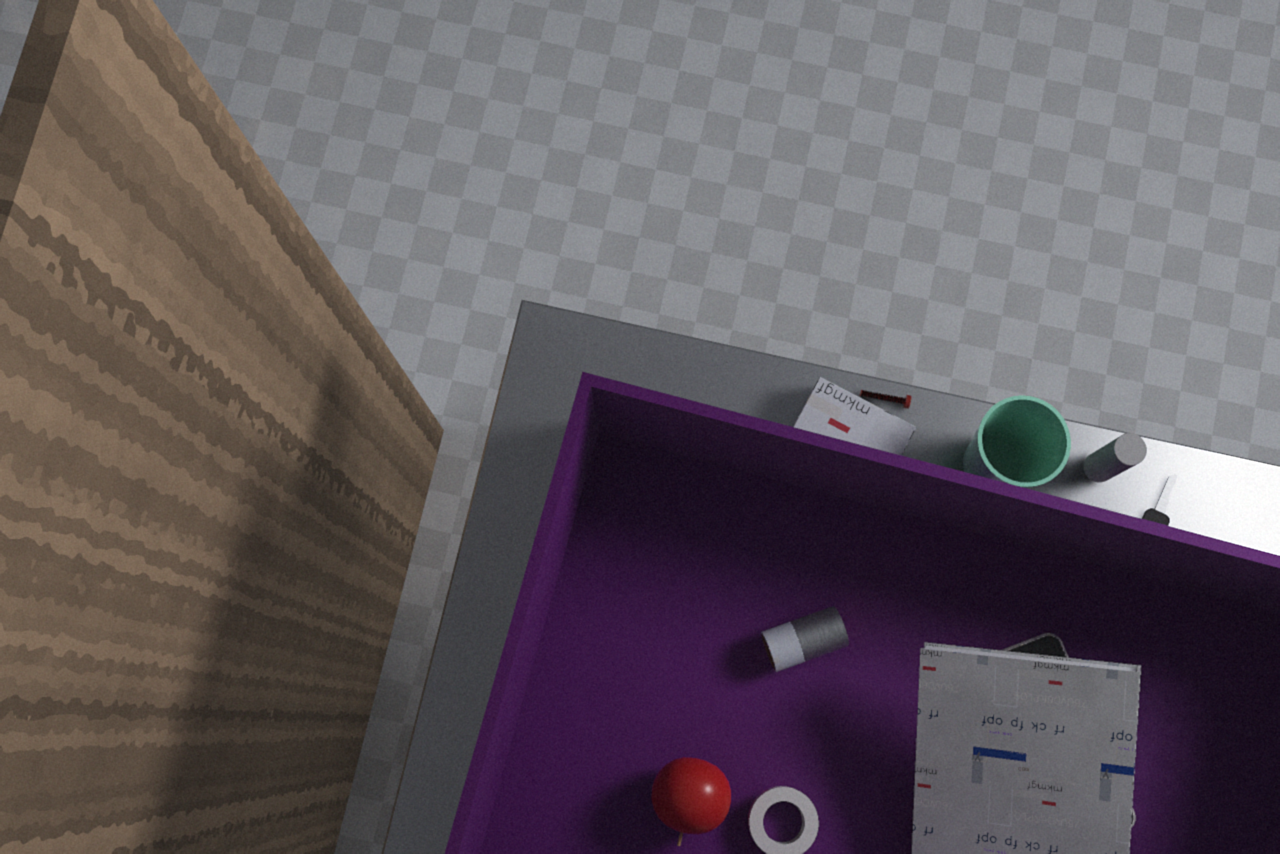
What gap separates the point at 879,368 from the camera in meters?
2.043

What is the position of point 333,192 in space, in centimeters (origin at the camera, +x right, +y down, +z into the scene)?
(-43.5, -33.3, 209.7)

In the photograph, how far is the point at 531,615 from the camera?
1049 millimetres

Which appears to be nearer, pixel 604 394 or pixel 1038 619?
pixel 604 394

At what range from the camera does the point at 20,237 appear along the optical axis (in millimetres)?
739

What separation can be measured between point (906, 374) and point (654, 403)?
106.5cm

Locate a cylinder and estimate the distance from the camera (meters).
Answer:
(1115, 457), 1.124 meters

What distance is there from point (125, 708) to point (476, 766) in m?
0.256

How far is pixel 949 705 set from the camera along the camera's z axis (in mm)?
1081

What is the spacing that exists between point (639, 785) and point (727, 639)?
0.434 ft

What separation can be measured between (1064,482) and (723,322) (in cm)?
90.8

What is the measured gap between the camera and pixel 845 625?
1174 mm

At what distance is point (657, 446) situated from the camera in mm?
1195

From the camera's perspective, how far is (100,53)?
30.72 inches

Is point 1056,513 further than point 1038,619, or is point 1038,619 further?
point 1038,619

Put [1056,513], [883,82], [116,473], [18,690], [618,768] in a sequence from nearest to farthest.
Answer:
[18,690] → [116,473] → [1056,513] → [618,768] → [883,82]

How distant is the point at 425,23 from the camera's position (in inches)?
84.57

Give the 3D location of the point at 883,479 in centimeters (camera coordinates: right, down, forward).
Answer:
(17.8, 3.8, 108.3)
